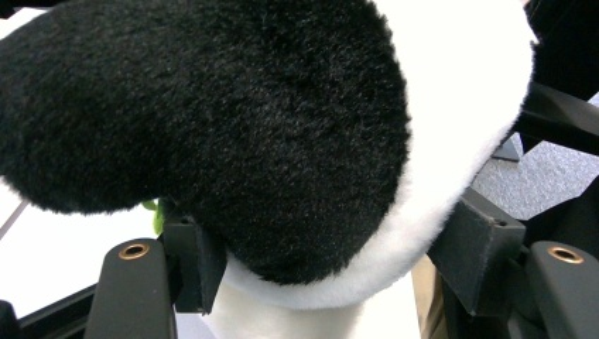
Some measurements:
Q1. In the actual world, pixel [516, 202] is how far from pixel [195, 270]? Use a full sentence.
A1. The Euclidean distance from pixel [516, 202] to pixel [195, 270] measures 136.8cm.

Q2. Could you estimate how far pixel [591, 177] is from the camera? Use a full sentence.
A2. The camera sees pixel [591, 177] at a depth of 126.1cm.

Q3. Which of pixel [195, 270] or pixel [516, 202] is the shorter distance from the camera? Use a full sentence.
A3. Depth-wise, of pixel [195, 270] and pixel [516, 202], the nearer is pixel [195, 270].

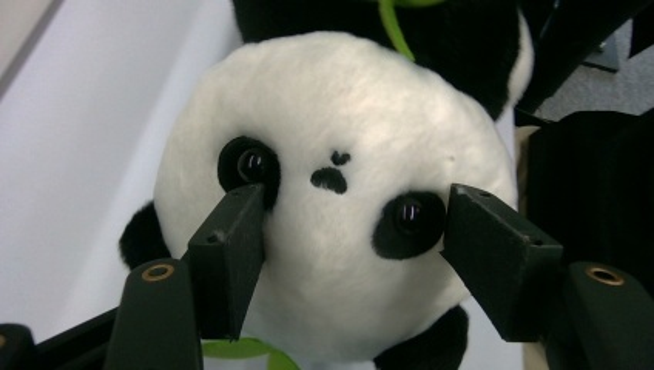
Q4. In the actual world, pixel [281, 182] is how far from pixel [324, 141]? Use a full sentence.
A4. The Euclidean distance from pixel [281, 182] to pixel [324, 141] measures 1.7cm.

Q5. Could you estimate how far pixel [324, 161] is from the camera? Use a full sentence.
A5. The camera sees pixel [324, 161] at a depth of 8.5cm.

Q6. Which of pixel [548, 319] or pixel [608, 74] is the shorter distance from the camera? Use a full sentence.
A6. Depth-wise, of pixel [548, 319] and pixel [608, 74], the nearer is pixel [548, 319].

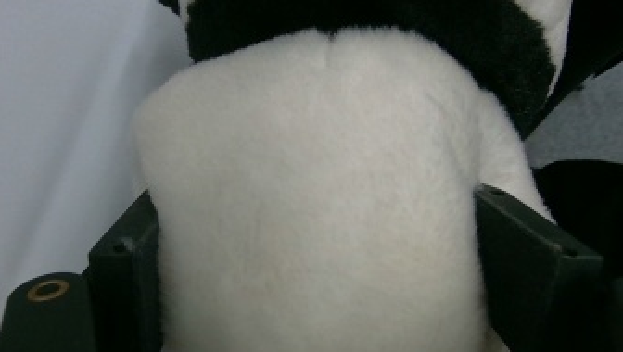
Q7. In the actual world, pixel [572, 117] is how far from pixel [338, 26]? Use a full sentence.
A7. The Euclidean distance from pixel [572, 117] to pixel [338, 26] measures 135.9cm.

Q8. Could you estimate how far pixel [292, 249] is from the camera? Use a full sentence.
A8. The camera sees pixel [292, 249] at a depth of 7.4cm.

Q9. Which of pixel [605, 102] or pixel [338, 26] is the shorter distance from the camera? Use a full sentence.
A9. Depth-wise, of pixel [605, 102] and pixel [338, 26], the nearer is pixel [338, 26].

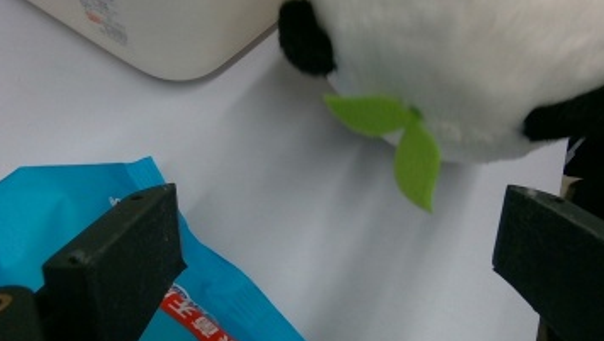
Q10. In the actual world, pixel [533, 275] is how far from pixel [474, 148]? Use a full sentence.
A10. The Euclidean distance from pixel [533, 275] to pixel [474, 148] measures 6.5cm.

Q11. Could you estimate how far pixel [474, 148] is from the camera? Use a full sentence.
A11. The camera sees pixel [474, 148] at a depth of 13.6cm.

Q12. Which of pixel [228, 29] or pixel [82, 177] is the shorter distance from the camera? Use a full sentence.
A12. Depth-wise, of pixel [228, 29] and pixel [82, 177], the nearer is pixel [82, 177].

